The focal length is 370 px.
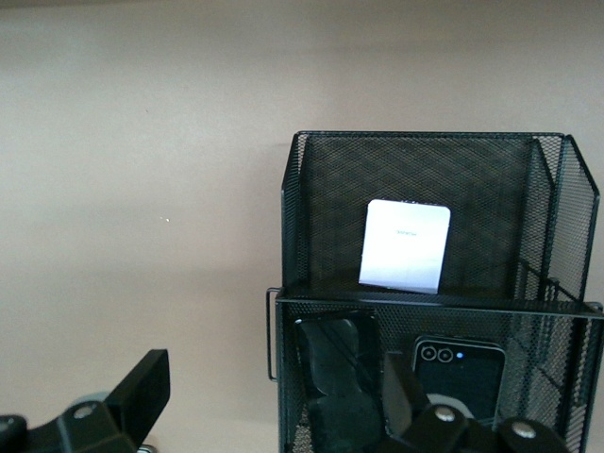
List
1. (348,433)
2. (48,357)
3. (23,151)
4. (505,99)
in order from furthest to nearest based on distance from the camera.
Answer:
(48,357) → (23,151) → (505,99) → (348,433)

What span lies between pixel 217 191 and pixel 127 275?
0.172m

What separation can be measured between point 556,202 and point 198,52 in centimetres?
40.1

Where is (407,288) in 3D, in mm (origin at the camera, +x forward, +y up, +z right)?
(343, -57, 97)

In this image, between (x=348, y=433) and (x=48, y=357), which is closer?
(x=348, y=433)

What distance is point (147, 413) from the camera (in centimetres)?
12.8

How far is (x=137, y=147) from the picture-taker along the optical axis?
446 mm

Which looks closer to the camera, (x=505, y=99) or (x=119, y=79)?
(x=505, y=99)

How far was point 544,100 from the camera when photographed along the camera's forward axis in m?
0.374

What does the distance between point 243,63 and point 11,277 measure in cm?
43.8

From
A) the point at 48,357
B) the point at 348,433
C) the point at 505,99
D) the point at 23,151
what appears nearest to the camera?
the point at 348,433

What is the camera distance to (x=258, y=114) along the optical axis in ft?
1.373

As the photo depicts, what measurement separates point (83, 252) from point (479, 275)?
1.645ft

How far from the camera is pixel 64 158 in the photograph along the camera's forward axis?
0.462m

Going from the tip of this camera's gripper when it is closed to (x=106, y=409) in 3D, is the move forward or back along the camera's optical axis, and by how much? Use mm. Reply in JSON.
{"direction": "back", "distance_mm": 54}

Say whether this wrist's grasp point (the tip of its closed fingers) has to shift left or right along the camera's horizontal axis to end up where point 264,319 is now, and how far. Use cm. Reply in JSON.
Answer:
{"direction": "left", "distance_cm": 4.0}

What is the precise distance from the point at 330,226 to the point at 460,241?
0.147 metres

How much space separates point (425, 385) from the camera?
30.6 cm

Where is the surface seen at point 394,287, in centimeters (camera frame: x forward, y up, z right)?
(34.5, -5.6, 8.6)

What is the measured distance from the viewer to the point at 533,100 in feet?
1.233

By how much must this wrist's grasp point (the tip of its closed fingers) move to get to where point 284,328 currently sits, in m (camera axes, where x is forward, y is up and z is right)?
(0.149, -0.027, -0.006)

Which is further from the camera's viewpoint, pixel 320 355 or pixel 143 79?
pixel 143 79

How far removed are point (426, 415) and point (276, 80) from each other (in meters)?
0.381

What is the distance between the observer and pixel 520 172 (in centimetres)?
39.0

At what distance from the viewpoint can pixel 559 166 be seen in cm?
32.6

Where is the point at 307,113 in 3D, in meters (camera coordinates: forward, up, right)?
(0.411, 0.129, 0.003)

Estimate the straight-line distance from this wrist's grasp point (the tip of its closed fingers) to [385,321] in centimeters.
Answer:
16.1
